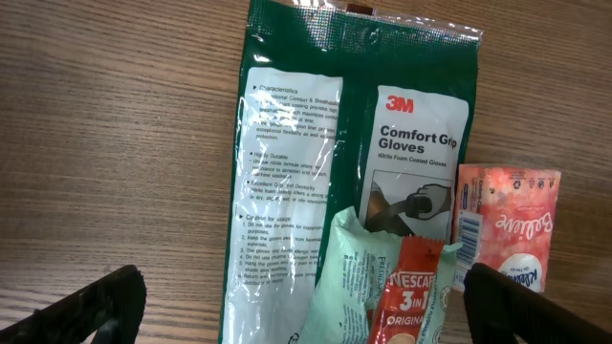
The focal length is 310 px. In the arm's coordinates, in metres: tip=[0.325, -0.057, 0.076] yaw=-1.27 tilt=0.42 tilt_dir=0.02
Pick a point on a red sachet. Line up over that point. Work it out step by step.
Red sachet: at (404, 297)
Going straight down, the gripper lands at: (288, 228)
Error right in the picture ~ 0.047 m
Error up in the picture ~ -0.021 m
Picture right, in the arm's axes = (cos(yaw), sin(yaw)) = (cos(-1.27), sin(-1.27)) = (0.296, -0.955)
Picture up, in the arm's axes = (-sin(yaw), cos(yaw)) = (0.955, 0.296)
Move = error right * picture right + error up * picture up = 0.047 * (0.296, -0.955) + (-0.021) * (0.955, 0.296) = (-0.006, -0.051) m
Goal = tip + move = (0.325, -0.057) + (-0.006, -0.051) = (0.319, -0.108) m
Length of the move = sqrt((-0.006)**2 + (-0.051)**2) = 0.051 m
Lined up before the move (within 0.02 m)? 0.051 >= 0.02, so no
